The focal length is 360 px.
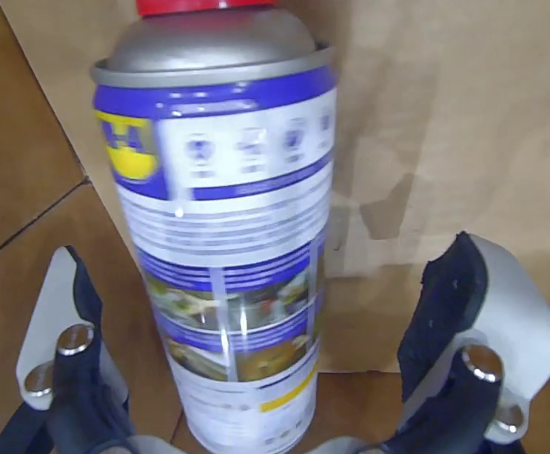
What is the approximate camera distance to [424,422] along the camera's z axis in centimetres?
6.4

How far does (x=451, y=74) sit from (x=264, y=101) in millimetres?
81

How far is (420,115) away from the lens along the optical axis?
124 mm

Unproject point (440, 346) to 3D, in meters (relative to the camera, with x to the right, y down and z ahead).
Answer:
(0.039, 0.028, 0.084)

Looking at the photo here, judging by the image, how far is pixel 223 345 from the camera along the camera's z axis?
0.097 metres

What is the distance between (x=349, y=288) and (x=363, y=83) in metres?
0.094

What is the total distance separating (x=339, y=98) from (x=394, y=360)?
0.474 ft

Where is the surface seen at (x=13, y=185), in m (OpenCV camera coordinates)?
(-0.095, -0.015, 0.123)

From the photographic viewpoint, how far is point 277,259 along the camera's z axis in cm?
8.5

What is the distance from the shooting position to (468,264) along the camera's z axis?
9.0 cm

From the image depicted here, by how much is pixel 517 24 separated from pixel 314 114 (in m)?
0.081

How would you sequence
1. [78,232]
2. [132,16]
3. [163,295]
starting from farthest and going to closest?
[78,232] > [132,16] > [163,295]

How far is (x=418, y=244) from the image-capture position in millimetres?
152

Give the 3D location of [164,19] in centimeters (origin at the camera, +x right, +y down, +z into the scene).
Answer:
(-2.2, -4.1, 6.9)

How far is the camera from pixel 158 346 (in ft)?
0.650

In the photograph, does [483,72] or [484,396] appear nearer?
[484,396]

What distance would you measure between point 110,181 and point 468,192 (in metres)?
0.152

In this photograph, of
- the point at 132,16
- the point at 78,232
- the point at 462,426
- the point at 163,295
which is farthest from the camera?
the point at 78,232

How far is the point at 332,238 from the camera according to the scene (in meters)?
0.157

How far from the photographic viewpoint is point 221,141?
68 mm

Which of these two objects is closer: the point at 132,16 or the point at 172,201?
the point at 172,201

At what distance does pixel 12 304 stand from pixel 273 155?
0.110 metres

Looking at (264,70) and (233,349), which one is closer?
(264,70)
